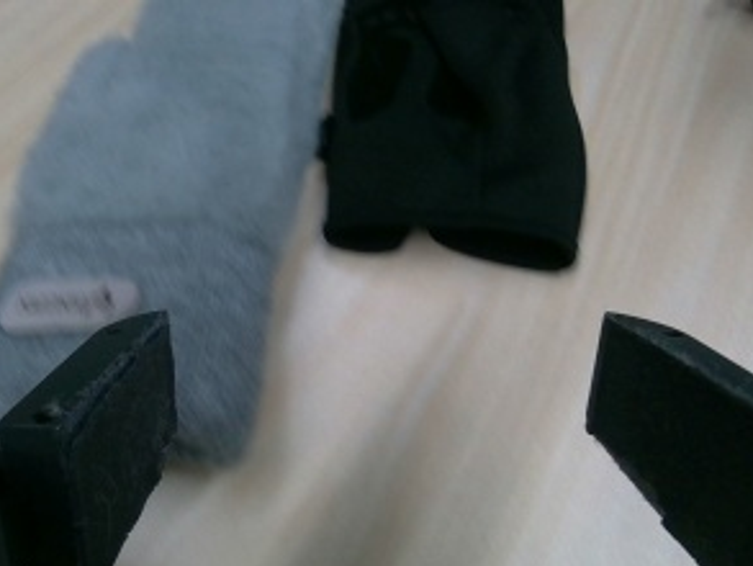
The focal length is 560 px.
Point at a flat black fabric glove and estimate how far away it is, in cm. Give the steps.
Pixel: (451, 122)
Endpoints: (322, 135), (582, 135)
Size in the image = 582 − 322 = 260 px
True size ≈ 9.4 cm
Distance = focal length × true size ÷ size in the image = 560 × 9.4 ÷ 260 = 20.2 cm
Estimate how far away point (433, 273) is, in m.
0.188
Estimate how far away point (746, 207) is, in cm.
20.2
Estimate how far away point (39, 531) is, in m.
0.064
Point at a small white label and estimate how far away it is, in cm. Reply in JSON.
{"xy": [68, 304], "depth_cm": 17.9}
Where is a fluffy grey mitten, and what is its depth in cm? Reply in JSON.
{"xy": [163, 204], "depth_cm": 19.7}
